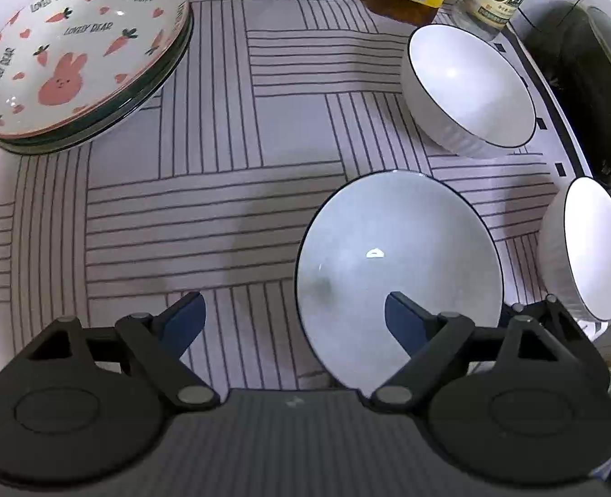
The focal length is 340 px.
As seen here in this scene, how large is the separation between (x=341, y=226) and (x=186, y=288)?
0.334 feet

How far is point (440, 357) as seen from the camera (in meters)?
0.075

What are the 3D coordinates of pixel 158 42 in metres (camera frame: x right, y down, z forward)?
(-0.110, -0.152, 0.202)

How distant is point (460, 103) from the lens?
0.824 feet

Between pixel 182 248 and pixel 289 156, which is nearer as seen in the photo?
pixel 182 248

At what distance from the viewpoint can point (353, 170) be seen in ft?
0.780

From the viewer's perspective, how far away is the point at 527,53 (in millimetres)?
329

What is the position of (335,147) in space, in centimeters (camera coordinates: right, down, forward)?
(2.3, -7.3, 24.0)

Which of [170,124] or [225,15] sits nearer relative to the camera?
[170,124]

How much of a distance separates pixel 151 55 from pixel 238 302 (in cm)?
18.6

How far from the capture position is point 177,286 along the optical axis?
0.199m

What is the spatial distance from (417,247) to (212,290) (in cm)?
12.7

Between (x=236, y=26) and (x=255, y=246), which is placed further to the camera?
(x=236, y=26)

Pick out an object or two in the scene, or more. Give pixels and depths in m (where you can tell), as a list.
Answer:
- wide shallow white bowl (398,264): 0.198 m
- cloth (207,164): 0.221 m
- deeper white bowl (470,91): 0.246 m
- dark pot (596,87)

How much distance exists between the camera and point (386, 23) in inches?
11.26

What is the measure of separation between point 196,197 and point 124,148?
0.229ft

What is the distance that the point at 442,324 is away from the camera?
0.098m

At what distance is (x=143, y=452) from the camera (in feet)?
0.151
